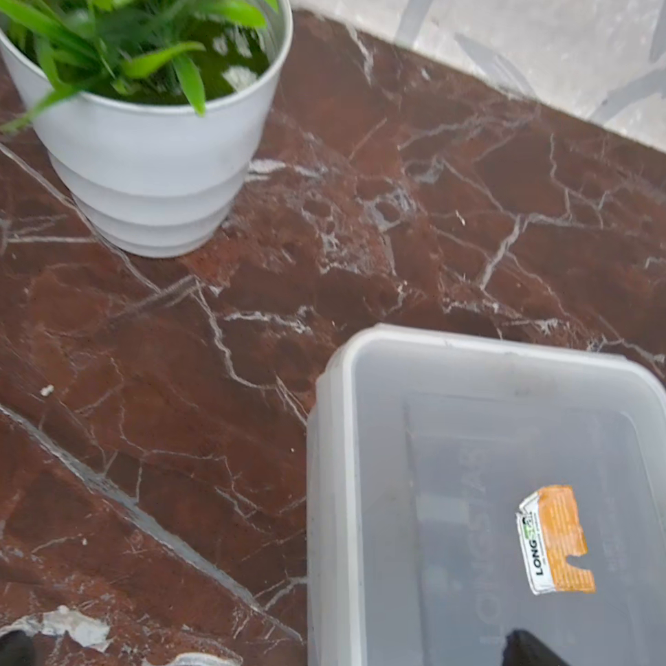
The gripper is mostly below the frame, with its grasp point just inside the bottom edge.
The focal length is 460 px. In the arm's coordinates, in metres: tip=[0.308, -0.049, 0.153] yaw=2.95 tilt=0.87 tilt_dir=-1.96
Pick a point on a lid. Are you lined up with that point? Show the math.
Lid: at (507, 557)
Where the gripper would land, going straight down: (208, 621)
Gap right in the image ≈ 0.111 m
Gap up in the image ≈ 0.022 m
Image right, in the arm's axes = (cos(yaw), sin(yaw)) = (cos(2.95), sin(2.95)) = (-0.982, 0.190)
Image up, in the arm's axes = (-sin(yaw), cos(yaw)) = (-0.190, -0.982)
Move = gap right * image right + gap up * image up = 0.111 * (-0.982, 0.190) + 0.022 * (-0.190, -0.982) = (-0.113, -0.001) m
Goal = tip + move = (0.308, -0.049) + (-0.113, -0.001) = (0.195, -0.050) m
Length of the move = sqrt((-0.113)^2 + (-0.001)^2) = 0.113 m
Lined up (within 0.02 m)? 0.113 >= 0.02, so no
